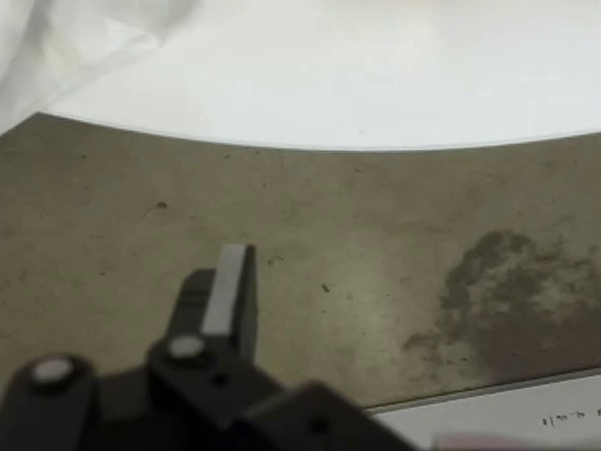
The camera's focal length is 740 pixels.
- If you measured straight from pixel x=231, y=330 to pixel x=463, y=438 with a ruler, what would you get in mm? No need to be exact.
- approximately 1392 millimetres
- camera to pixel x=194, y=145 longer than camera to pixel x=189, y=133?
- yep
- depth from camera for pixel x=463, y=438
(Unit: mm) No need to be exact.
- approximately 1423 millimetres
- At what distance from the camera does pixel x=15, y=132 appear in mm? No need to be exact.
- approximately 1181 millimetres
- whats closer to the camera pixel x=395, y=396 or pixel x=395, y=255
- pixel x=395, y=255
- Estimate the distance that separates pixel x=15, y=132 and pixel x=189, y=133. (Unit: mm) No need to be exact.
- approximately 982 millimetres
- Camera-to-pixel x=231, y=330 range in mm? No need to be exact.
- approximately 124 millimetres
